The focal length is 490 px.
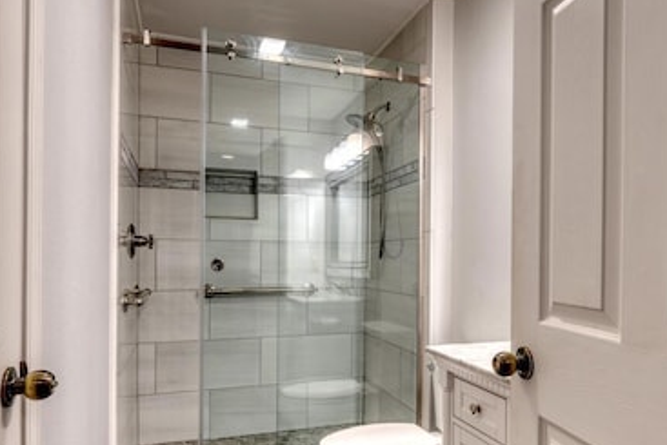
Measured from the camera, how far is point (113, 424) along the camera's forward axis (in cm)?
195

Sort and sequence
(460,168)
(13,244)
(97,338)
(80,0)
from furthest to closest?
1. (460,168)
2. (97,338)
3. (80,0)
4. (13,244)

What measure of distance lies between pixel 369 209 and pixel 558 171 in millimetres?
1779

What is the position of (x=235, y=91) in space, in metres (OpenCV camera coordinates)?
(-0.45, -0.60, 2.42)

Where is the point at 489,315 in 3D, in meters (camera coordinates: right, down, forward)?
(0.65, 0.39, 1.98)

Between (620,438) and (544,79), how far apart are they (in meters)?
0.62

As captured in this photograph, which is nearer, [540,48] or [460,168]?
[540,48]

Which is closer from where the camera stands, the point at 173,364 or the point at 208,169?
the point at 208,169

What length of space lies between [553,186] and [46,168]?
956mm

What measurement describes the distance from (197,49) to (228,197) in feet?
2.22

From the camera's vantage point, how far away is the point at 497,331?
1936 millimetres

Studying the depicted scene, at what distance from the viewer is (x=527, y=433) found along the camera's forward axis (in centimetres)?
89

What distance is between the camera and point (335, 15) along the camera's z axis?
2.64 m

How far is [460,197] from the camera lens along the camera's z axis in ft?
7.46

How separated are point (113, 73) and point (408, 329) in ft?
5.50

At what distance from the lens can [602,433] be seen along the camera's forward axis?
0.69 metres

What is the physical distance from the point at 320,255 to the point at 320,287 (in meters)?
0.17

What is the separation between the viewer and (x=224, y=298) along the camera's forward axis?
2.42m

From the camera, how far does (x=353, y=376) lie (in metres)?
2.54

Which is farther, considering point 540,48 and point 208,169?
point 208,169

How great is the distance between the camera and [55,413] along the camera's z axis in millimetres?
1107

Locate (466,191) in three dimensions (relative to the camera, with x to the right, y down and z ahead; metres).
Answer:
(0.61, -0.13, 2.23)

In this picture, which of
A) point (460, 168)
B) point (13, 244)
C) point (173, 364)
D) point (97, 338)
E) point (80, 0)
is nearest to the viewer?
point (13, 244)
